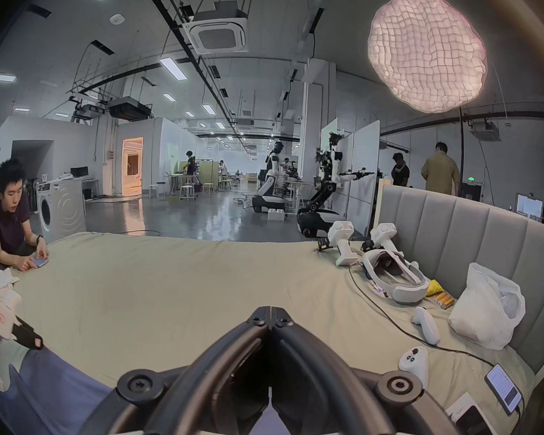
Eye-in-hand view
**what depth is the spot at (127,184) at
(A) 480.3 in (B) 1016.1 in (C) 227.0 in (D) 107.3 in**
C

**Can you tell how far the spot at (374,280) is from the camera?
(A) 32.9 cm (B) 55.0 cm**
B

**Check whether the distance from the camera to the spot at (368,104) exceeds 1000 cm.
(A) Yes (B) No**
B

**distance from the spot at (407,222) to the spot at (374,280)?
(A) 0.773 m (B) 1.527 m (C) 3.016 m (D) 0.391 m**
D

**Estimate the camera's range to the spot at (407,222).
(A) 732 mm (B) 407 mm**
A

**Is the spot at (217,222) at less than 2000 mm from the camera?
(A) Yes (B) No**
B

